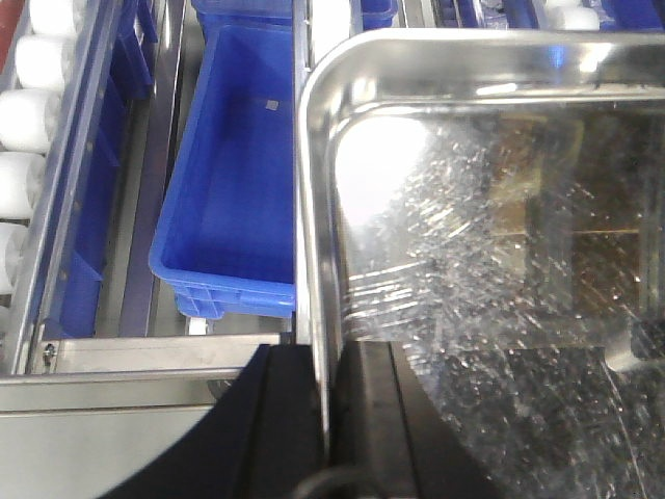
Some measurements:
> Between the surface at <620, 455> and the surface at <612, 420>, what's the distance? I need it in centimetres. Number only.
1.2
> Between the surface at <234, 286> and the surface at <352, 46>, what's the distance? I need it in centimetres. Number only.
42.3
> Between the surface at <419, 346> and the surface at <271, 230>, what's the distance? I need it in centimetres. Number only.
63.4
> What is the distance between the camera and the surface at <419, 346>? I need it in centimetres. Number only.
17.3
> Which sits closer to the camera, the surface at <612, 420> or the surface at <234, 286>, in this frame?
surface at <612, 420>
